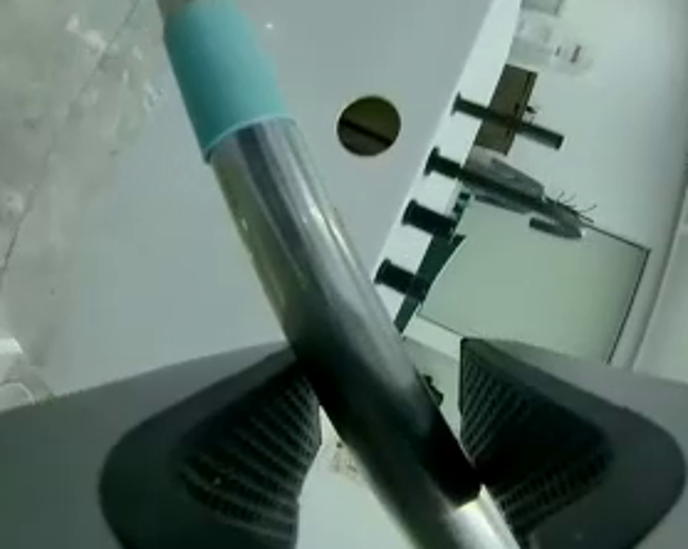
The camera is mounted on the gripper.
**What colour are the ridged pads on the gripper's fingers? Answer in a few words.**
Black or dark grey

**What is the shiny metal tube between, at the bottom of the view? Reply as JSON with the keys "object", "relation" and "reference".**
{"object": "shiny metal tube", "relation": "between", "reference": "gripper fingers"}

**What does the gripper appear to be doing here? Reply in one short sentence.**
It appears to be gripping or about to grip a shiny metal tube.

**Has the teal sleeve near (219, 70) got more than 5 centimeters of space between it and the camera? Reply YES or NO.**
YES

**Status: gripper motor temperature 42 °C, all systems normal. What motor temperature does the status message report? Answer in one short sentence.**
The gripper motor temperature is reported as 42 °C.

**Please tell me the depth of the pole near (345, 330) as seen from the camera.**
10.6 centimeters

